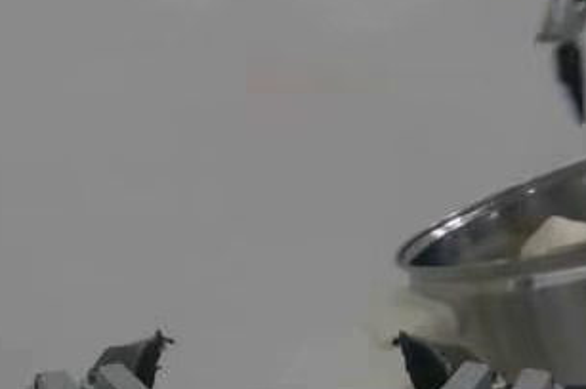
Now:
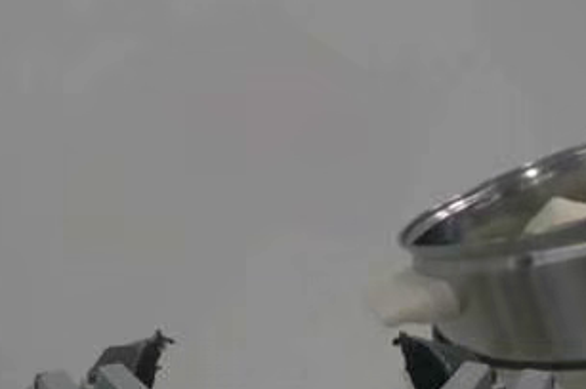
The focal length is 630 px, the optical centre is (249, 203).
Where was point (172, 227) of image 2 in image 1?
[165, 244]
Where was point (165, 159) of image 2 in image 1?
[157, 174]
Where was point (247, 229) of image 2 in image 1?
[240, 246]
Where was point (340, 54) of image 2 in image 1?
[335, 70]
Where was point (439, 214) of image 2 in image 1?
[436, 232]
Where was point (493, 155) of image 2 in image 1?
[488, 172]
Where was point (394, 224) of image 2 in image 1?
[395, 243]
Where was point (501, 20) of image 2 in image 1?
[495, 37]
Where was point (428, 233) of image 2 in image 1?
[425, 252]
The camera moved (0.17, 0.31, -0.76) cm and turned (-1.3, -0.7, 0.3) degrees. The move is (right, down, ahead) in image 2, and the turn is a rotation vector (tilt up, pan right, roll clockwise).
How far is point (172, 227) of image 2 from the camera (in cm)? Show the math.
In image 1: (165, 244)
Lens distortion: small
With the camera's turn undone = (165, 244) rotated by (1.3, 0.7, -0.3) degrees = (173, 230)
Parallax in y = 230 − 227 = 3 px, too small to triangulate
Depth by eye ≈ 69.1 cm
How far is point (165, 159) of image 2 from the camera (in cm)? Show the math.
In image 1: (157, 174)
Lens distortion: small
With the camera's turn undone = (157, 174) rotated by (1.3, 0.7, -0.3) degrees = (165, 160)
Parallax in y = 160 − 159 = 1 px, too small to triangulate
Depth by eye ≈ 68.8 cm
